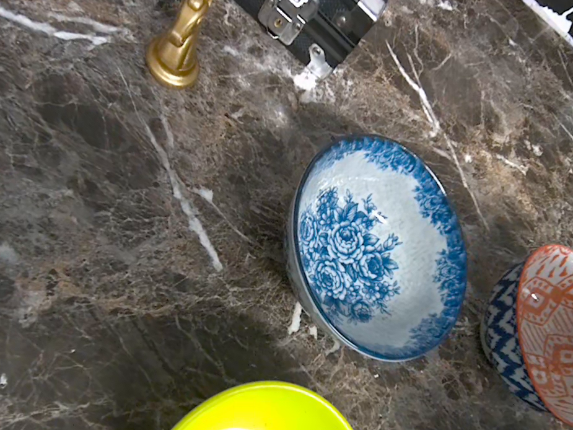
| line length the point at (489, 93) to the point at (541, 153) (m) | 0.084 |
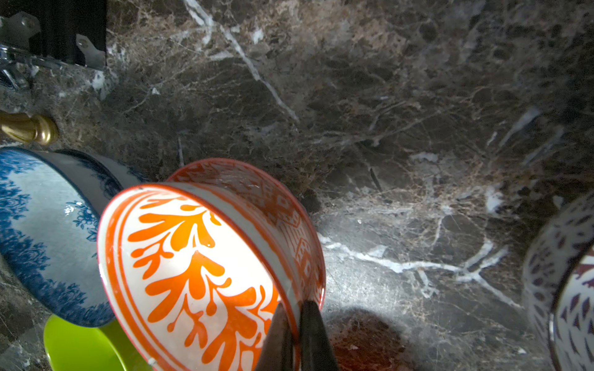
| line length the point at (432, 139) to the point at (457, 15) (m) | 0.064 |
